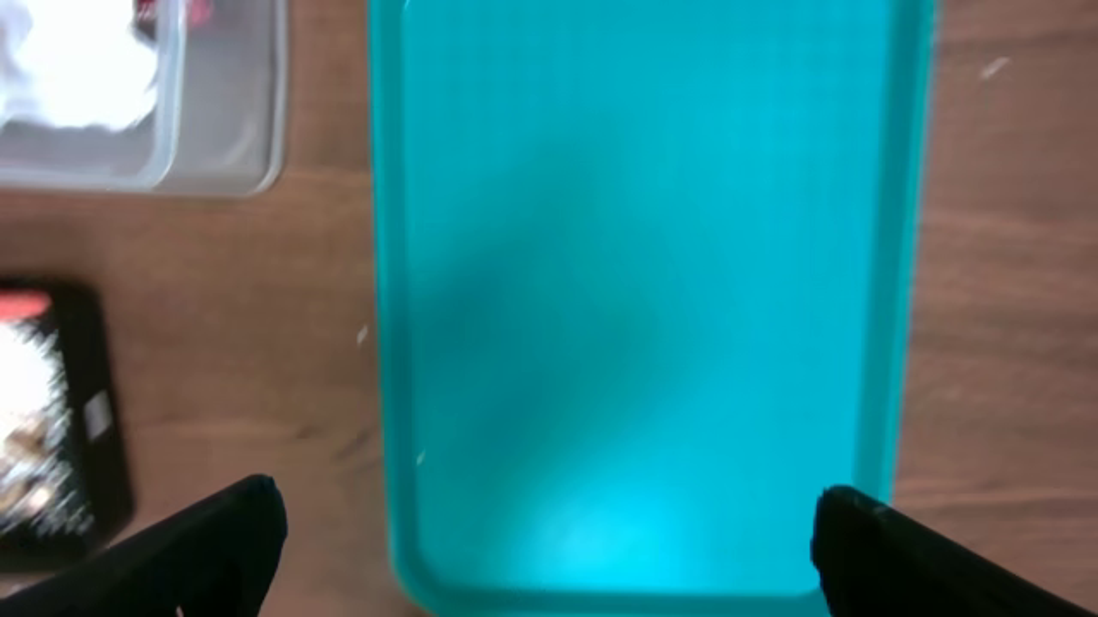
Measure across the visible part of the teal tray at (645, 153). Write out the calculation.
True span ~ 30.6 cm
Edge pixels: (380, 308), (906, 308)
Span in pixels = 906 - 380 = 526 px
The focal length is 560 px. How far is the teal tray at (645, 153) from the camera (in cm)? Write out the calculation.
Distance from the camera = focal length * true span / span in pixels = 560 * 30.6 / 526 = 32.6 cm
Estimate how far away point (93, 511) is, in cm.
35.6
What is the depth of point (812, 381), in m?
0.337
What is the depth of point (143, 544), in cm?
6.7
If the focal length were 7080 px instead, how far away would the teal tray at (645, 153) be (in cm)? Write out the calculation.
Distance from the camera = focal length * true span / span in pixels = 7080 * 30.6 / 526 = 411.9 cm
